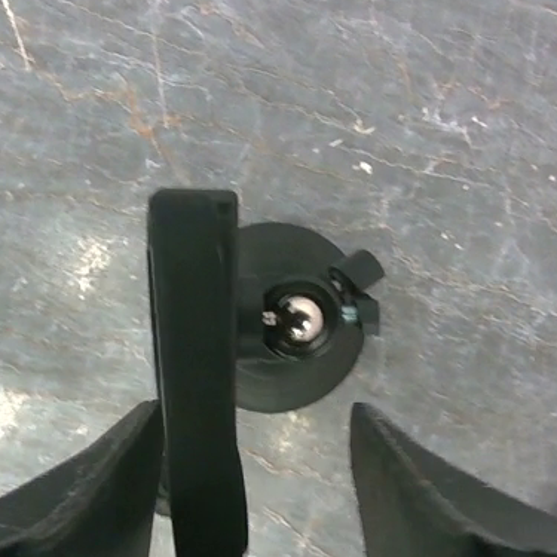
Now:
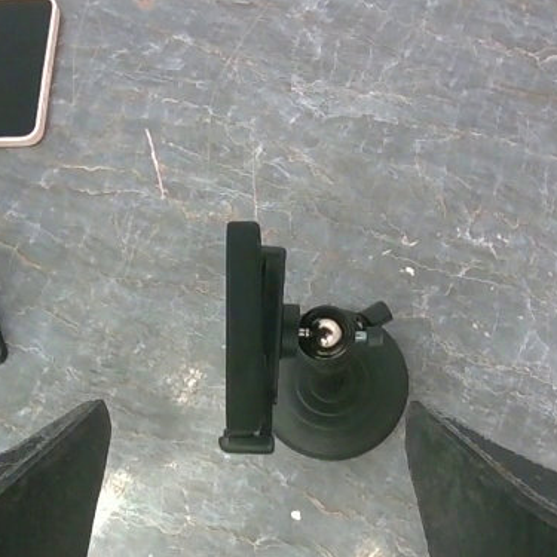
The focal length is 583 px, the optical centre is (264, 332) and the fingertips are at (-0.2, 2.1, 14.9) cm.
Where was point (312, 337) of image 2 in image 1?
[281, 326]
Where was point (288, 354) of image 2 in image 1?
[249, 354]
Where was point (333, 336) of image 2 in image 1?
[311, 323]
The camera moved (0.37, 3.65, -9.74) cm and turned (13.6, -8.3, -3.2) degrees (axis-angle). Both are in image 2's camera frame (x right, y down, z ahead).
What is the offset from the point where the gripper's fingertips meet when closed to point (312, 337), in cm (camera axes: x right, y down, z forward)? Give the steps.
Match in image 1: (281, 326)
Lens distortion: small
With the camera's turn undone = (281, 326) rotated by (-13.6, 8.3, 3.2) degrees = (365, 471)
Shift in y = 471 − 337 = 134 px
Pixels from centre = 471 − 332 = 139 px
Depth = (focal length × move down − pixels from centre × move ahead) / shift = (583 × 3.65 − 139 × (-9.74)) / 134 = (2127.95 − (-1353.86)) / 134 = 3481.81 / 134 = 26.0 cm
Right of the camera = (x − centre x) × depth / focal length = (312 − 264) × 26.0 / 583 = 2.1 cm
Down from the camera = (y − centre y) × depth / focal length = (337 − 332) × 26.0 / 583 = 0.2 cm
From the fingertips = (right, down, depth) − fingertips = (2.1, 0.2, 26.0) − (-0.2, 2.1, 14.9) = (2.3, -1.9, 11.1) cm
Between the fingers? no
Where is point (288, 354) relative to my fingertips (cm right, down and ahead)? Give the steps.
Match in image 1: (249, 354)
Lens distortion: small
With the camera's turn undone = (249, 354) rotated by (-13.6, 8.3, 3.2) degrees = (330, 499)
Shift in y = 499 − 354 = 145 px
Pixels from centre = 499 − 332 = 167 px
Depth = (focal length × move down − pixels from centre × move ahead) / shift = (583 × 3.65 − 167 × (-9.74)) / 145 = (2127.95 − (-1626.58)) / 145 = 3754.53 / 145 = 25.9 cm
Right of the camera = (x − centre x) × depth / focal length = (288 − 264) × 25.9 / 583 = 1.1 cm
Down from the camera = (y − centre y) × depth / focal length = (354 − 332) × 25.9 / 583 = 1.0 cm
From the fingertips = (right, down, depth) − fingertips = (1.1, 1.0, 25.9) − (-0.2, 2.1, 14.9) = (1.3, -1.1, 11.0) cm
Between the fingers? no
